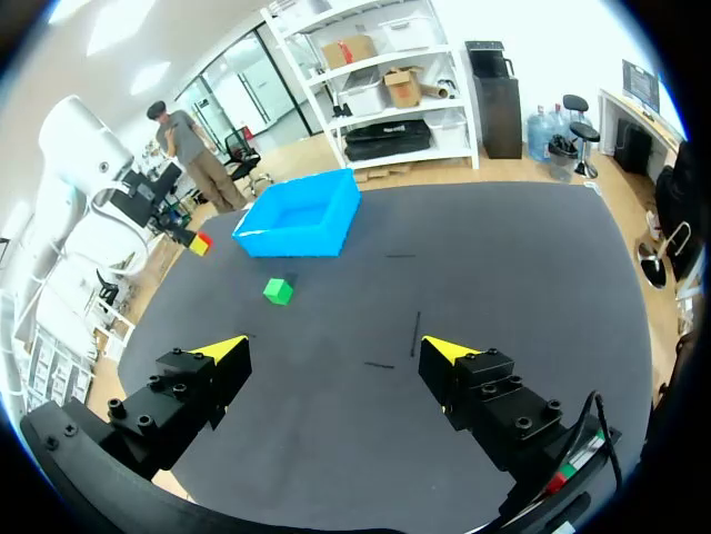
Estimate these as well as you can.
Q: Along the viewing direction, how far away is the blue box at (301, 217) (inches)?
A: about 20.4 inches
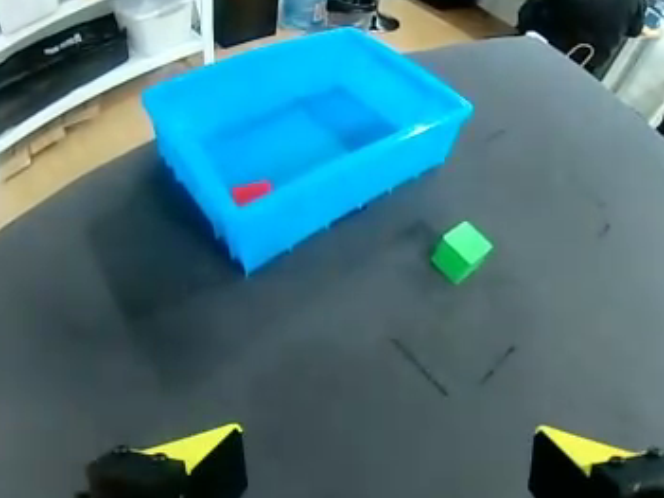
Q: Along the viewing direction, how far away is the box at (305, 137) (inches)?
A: about 14.2 inches
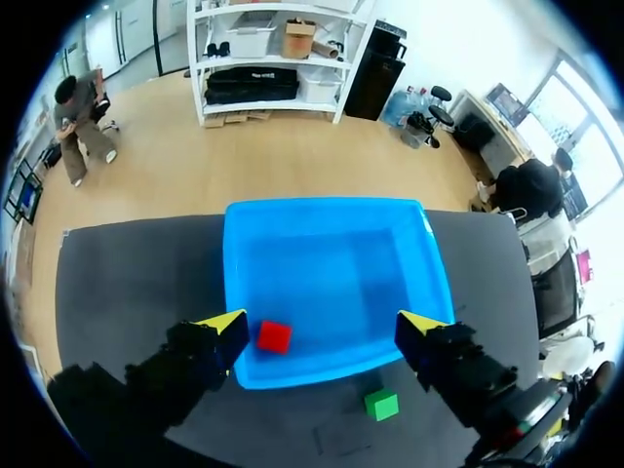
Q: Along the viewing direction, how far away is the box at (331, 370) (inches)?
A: about 5.8 inches
